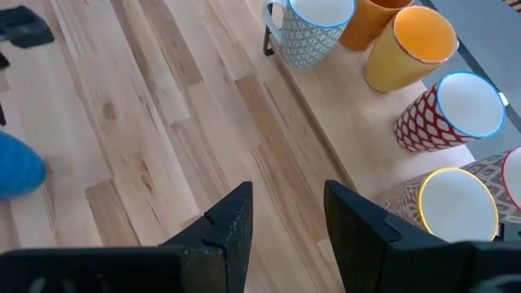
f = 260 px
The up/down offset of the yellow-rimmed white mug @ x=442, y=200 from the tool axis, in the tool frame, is 3 in down.
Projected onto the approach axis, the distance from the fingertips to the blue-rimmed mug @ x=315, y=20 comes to 10 in.
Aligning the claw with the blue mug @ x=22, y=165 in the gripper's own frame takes 12 in left and 3 in down.
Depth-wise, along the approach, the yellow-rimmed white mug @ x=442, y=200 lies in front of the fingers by 5 in.
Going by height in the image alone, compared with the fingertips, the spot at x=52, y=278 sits lower.
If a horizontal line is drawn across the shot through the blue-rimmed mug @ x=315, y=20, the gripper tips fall below it.
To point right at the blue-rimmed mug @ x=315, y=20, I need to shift 2 in right and 3 in up.
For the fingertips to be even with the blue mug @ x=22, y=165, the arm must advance 7 in.
